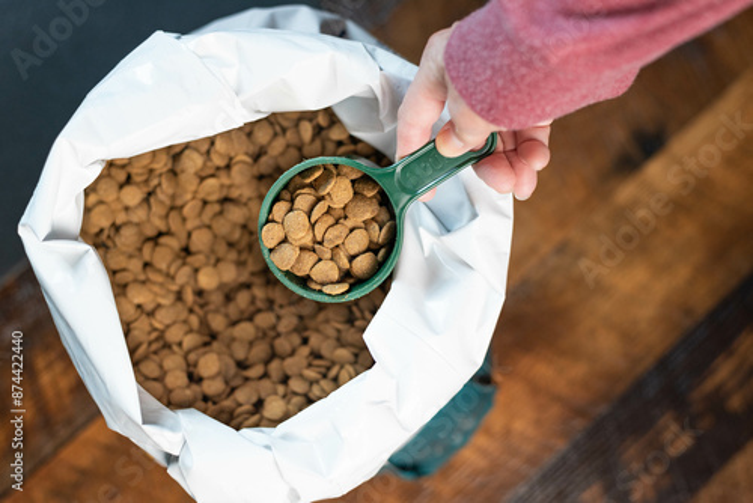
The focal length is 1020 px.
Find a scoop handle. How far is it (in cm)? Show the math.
Location: (431, 169)
Edges: (386, 187), (496, 142)
Size in pixels = √((496 - 386)² + (187 - 142)²) = 119 px
Real size ≈ 7.3 cm
Depth = focal length · real size / size in pixels = 1020 · 7.3 / 119 = 62.6 cm
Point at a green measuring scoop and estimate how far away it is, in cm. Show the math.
Location: (396, 193)
Edges: (273, 271), (496, 133)
Size in pixels = √((496 - 273)² + (271 - 133)²) = 262 px
Real size ≈ 16.4 cm
Depth = focal length · real size / size in pixels = 1020 · 16.4 / 262 = 63.8 cm
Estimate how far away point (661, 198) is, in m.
0.779
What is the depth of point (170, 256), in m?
0.710
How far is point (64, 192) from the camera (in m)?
0.614
